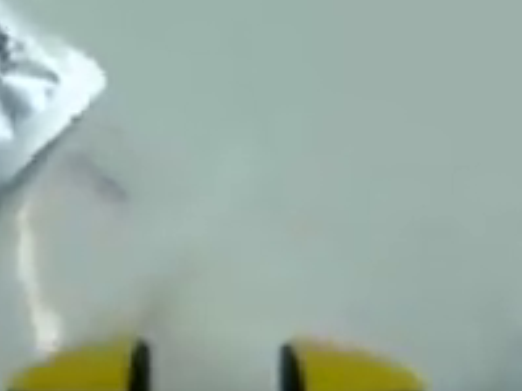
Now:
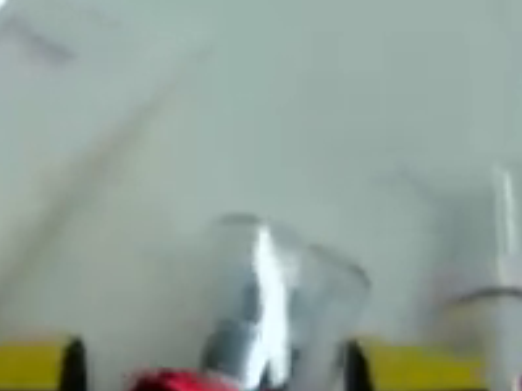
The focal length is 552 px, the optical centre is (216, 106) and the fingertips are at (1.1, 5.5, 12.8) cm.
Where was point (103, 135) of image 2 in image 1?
[163, 273]
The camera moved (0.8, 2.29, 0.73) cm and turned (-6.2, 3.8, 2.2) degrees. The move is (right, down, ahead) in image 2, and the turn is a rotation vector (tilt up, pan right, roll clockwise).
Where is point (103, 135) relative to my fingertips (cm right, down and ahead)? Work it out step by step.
Match in image 1: (163, 273)
Lens distortion: small
Corrected for the turn = (163, 273) rotated by (6.2, -3.8, -2.2) degrees = (133, 213)
Parallax in y = 213 - 135 = 78 px
Pixels from centre = 213 - 106 = 107 px
Depth = (focal length × move down - pixels from centre × move ahead) / parallax = (552 × 2.29 - 107 × 0.73) / 78 = (1264.08 - 78.11) / 78 = 1185.97 / 78 = 15.2 cm
Right of the camera = (x - centre x) × depth / focal length = (103 - 216) × 15.2 / 552 = -3.1 cm
Down from the camera = (y - centre y) × depth / focal length = (135 - 106) × 15.2 / 552 = 0.8 cm
From the fingertips = (right, down, depth) - fingertips = (-3.1, 0.8, 15.2) - (1.1, 5.5, 12.8) = (-4.2, -4.7, 2.4) cm
If I closed now, would that point be between the fingertips? no
